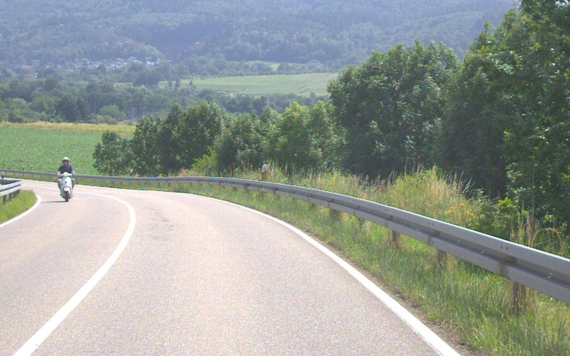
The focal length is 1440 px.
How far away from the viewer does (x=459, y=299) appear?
12.9m

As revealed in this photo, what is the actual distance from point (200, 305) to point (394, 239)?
630cm

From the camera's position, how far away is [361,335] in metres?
11.8

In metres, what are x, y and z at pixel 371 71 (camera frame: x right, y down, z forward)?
(2.90, -3.57, 48.45)

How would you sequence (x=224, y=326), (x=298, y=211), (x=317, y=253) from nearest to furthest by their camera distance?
(x=224, y=326)
(x=317, y=253)
(x=298, y=211)

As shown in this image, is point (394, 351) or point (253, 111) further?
point (253, 111)

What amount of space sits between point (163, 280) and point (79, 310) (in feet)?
11.2

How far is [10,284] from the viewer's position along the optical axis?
55.6 feet

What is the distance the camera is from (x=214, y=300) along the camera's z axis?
576 inches

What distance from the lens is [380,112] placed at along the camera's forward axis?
1864 inches

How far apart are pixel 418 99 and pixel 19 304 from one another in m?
34.0

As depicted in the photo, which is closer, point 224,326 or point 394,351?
point 394,351

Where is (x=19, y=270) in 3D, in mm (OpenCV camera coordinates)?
(-3514, 1220, 19001)

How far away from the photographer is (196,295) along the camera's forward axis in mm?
15267

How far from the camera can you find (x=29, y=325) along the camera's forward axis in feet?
41.7

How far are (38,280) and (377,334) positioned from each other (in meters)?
6.85

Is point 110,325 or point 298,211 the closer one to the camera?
point 110,325

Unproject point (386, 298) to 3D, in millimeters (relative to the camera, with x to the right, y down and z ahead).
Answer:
(1030, 1216, 14682)

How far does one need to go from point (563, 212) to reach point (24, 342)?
9.50 m

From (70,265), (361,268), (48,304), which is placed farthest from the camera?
(70,265)

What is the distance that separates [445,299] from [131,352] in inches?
144

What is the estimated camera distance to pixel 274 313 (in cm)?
1336

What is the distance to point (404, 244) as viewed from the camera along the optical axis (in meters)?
19.9
